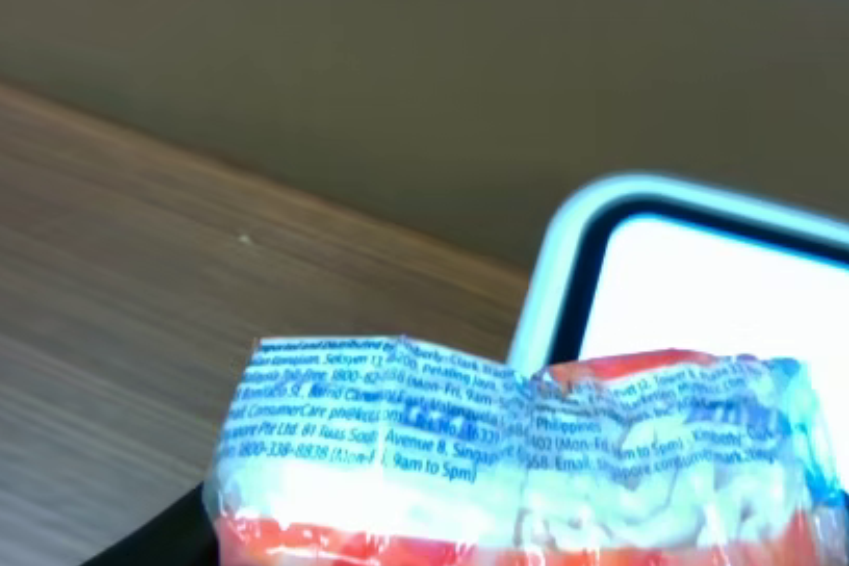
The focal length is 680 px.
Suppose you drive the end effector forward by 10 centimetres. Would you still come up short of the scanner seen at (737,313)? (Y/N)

N

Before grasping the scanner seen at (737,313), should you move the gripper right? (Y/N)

Y

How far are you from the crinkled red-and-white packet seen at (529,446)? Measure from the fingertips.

0.031 metres

